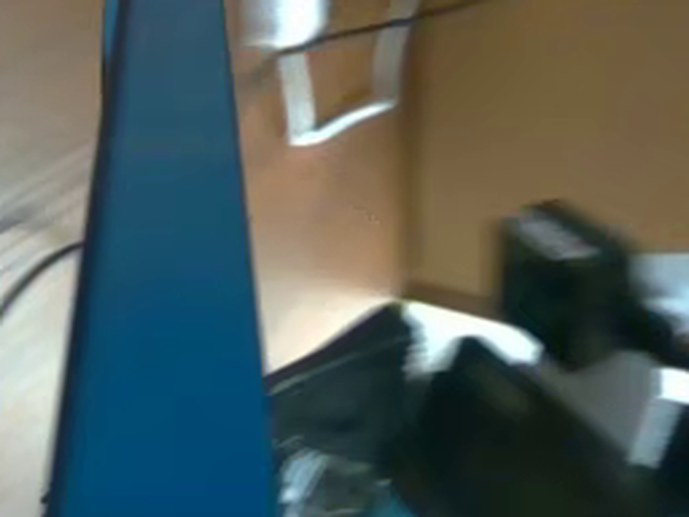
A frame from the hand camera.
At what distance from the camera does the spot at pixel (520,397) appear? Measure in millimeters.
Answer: approximately 314 millimetres
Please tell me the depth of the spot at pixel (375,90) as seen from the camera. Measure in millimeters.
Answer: approximately 816 millimetres
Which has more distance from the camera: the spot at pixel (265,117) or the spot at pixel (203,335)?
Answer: the spot at pixel (265,117)
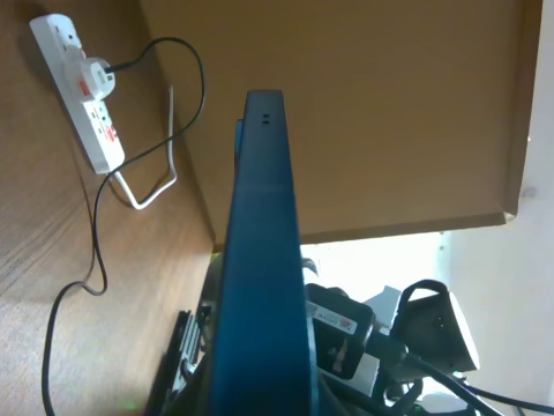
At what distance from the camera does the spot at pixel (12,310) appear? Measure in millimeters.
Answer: approximately 351 millimetres
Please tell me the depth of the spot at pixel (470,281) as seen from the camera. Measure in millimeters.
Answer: approximately 3156 millimetres
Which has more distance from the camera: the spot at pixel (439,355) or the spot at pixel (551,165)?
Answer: the spot at pixel (551,165)
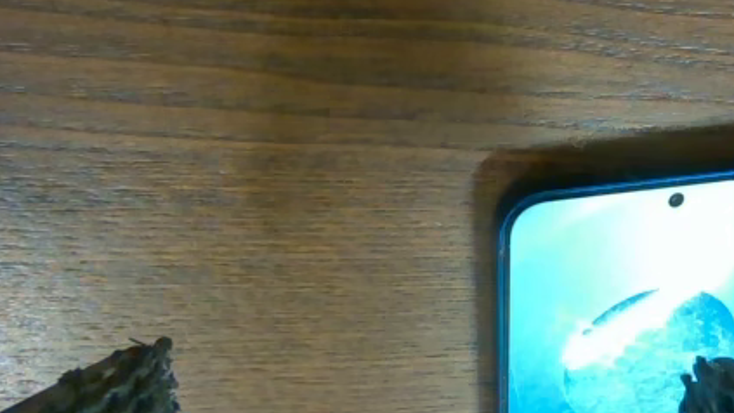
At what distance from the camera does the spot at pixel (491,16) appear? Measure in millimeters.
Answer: approximately 101 millimetres
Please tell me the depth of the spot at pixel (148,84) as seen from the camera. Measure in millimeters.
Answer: approximately 105 millimetres
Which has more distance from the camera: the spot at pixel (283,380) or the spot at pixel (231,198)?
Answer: the spot at pixel (283,380)
